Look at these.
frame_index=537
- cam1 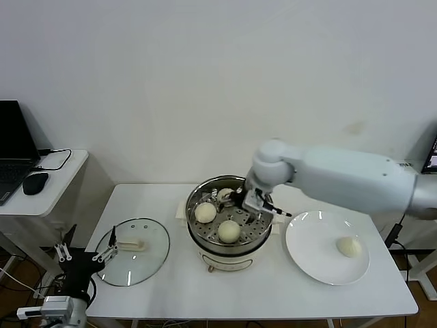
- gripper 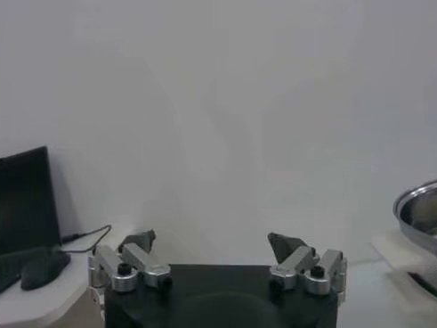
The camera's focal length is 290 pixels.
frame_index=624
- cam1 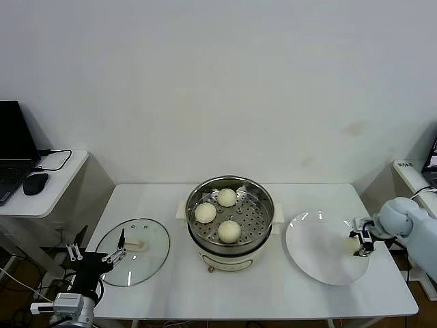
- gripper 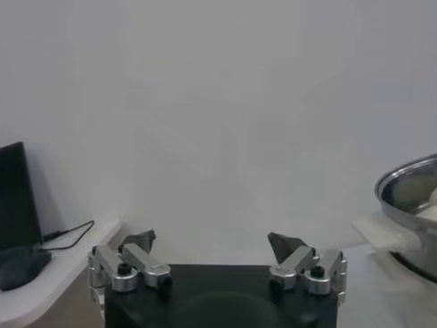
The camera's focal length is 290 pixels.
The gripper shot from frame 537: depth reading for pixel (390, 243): 15.4 inches
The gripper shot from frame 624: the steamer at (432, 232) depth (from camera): 12.4 inches
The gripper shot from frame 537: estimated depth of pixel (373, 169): 25.9 inches
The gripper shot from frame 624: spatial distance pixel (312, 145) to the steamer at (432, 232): 14.4 inches
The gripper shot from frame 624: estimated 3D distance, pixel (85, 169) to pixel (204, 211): 12.4 inches
